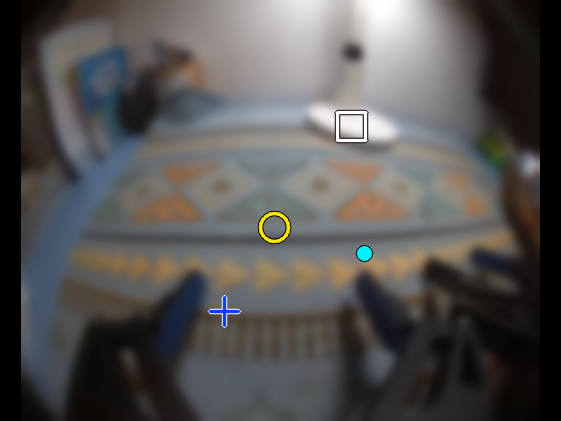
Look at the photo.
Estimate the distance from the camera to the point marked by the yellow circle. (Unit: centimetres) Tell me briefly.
Estimated at 16 centimetres.
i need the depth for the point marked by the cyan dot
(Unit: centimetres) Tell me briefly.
Maybe 14 centimetres.
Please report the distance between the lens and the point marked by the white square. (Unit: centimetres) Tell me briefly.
Depth: 26 centimetres.
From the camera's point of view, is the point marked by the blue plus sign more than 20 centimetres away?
Nope
